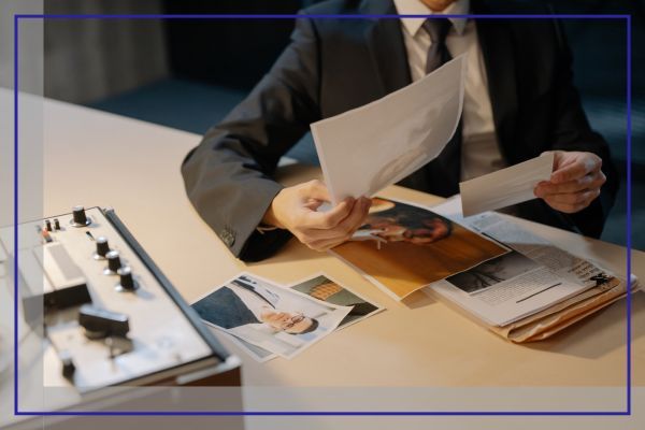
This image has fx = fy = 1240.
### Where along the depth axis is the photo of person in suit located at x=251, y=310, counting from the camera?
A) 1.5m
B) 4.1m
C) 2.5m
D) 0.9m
A)

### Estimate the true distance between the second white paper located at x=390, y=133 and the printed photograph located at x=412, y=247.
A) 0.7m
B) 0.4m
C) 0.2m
C)

